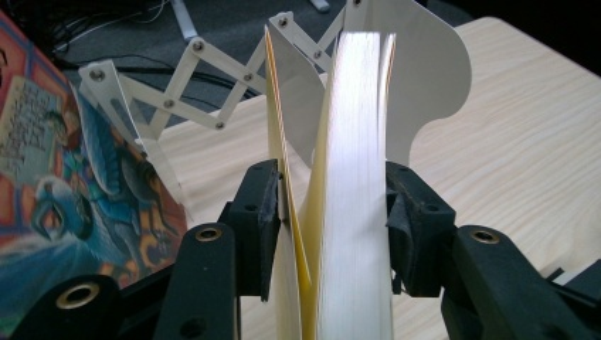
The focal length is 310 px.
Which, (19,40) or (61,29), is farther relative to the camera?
(61,29)

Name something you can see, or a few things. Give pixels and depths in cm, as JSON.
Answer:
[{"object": "white expanding book rack", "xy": [213, 91], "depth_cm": 135.0}]

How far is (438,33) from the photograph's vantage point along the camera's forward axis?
0.756 feet

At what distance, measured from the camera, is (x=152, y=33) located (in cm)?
158.9

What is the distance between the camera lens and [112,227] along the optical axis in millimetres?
198

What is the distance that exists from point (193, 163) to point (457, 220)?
298 millimetres

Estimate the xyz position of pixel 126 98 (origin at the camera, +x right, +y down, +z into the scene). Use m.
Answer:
(-0.136, -0.057, 0.241)

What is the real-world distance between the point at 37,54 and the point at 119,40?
1.661m

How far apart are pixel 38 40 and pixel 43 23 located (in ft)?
0.774

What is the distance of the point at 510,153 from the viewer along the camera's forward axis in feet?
1.218

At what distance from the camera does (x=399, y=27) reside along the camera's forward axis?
265 mm

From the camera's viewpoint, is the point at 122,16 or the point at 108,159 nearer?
the point at 108,159

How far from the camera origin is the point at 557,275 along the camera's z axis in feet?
0.946

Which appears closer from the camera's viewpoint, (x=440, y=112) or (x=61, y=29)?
(x=440, y=112)

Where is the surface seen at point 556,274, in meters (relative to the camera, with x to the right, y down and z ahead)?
(0.243, 0.099, 0.289)

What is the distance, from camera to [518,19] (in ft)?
3.734

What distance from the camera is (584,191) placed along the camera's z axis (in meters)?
0.342

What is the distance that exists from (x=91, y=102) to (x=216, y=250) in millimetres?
236
